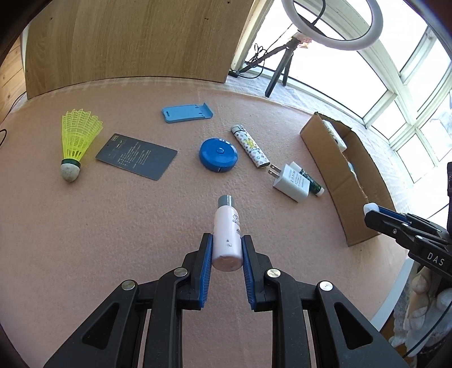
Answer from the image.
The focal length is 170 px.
**Question:** How wide is the pink lotion bottle at (226, 252) where the fingers would close on it, in cm?
**Answer:** Roughly 1.9 cm.

**Question:** Camera distance of the pink lotion bottle at (226, 252), in cm?
**Answer:** Around 10.1 cm.

